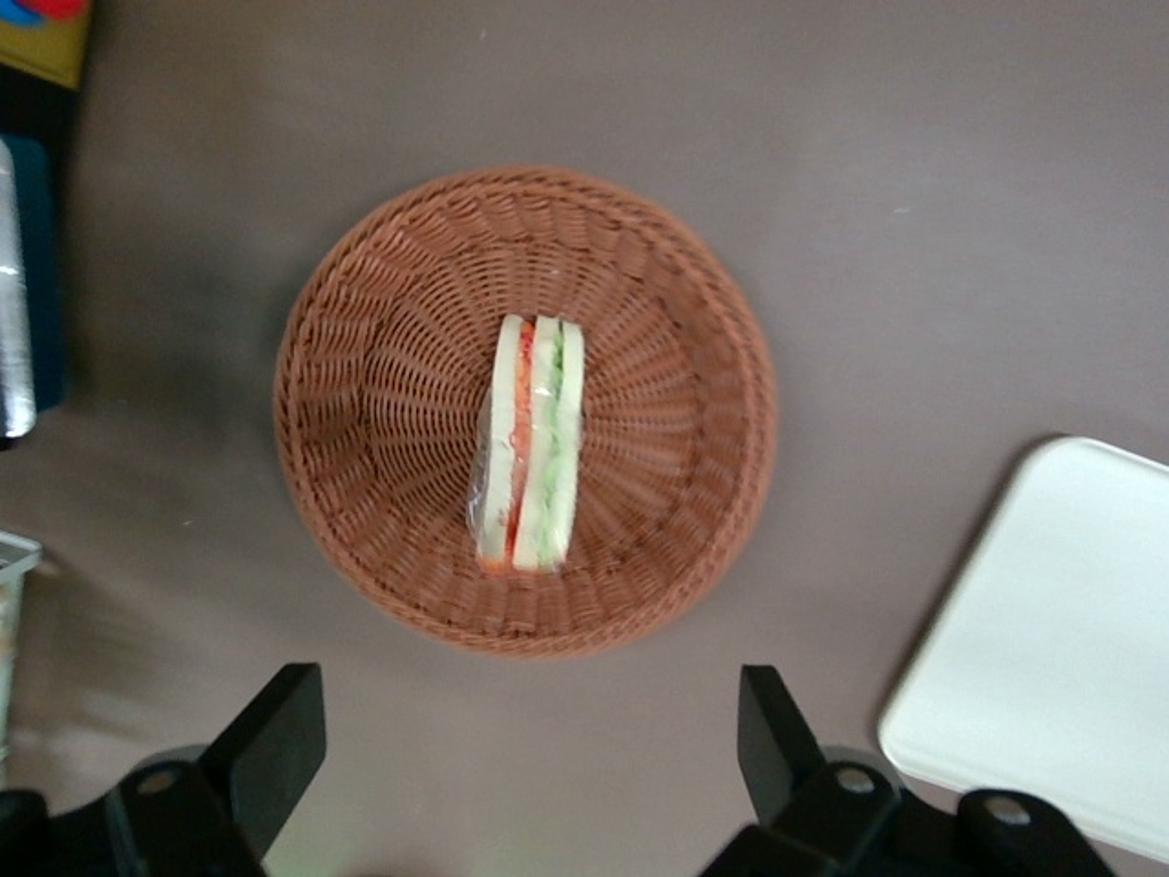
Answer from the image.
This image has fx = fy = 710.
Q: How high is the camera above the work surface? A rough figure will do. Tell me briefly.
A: The camera is at 0.46 meters.
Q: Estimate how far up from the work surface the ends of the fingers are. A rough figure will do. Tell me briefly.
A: The drop is 0.31 meters.
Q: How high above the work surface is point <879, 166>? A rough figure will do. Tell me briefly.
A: Its height is 0.00 meters.
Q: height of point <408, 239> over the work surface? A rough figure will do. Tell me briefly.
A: It's 0.04 meters up.
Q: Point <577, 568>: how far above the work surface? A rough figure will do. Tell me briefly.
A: It's 0.02 meters up.
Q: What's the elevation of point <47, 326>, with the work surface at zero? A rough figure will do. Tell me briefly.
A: It's 0.04 meters up.
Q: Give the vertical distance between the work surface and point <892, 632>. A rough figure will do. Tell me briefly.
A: Its height is 0.00 meters.
